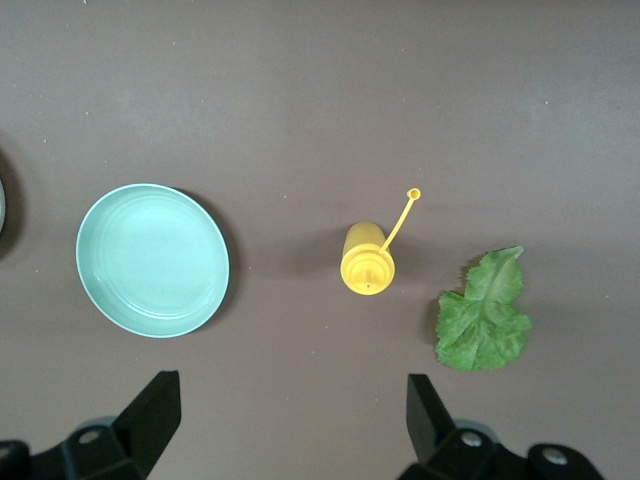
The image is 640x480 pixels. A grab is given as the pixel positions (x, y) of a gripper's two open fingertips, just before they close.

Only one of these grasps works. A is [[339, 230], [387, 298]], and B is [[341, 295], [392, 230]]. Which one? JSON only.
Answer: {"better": "A", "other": "finger_hits_object"}

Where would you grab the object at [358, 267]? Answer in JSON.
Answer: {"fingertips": [[360, 226], [400, 283]]}

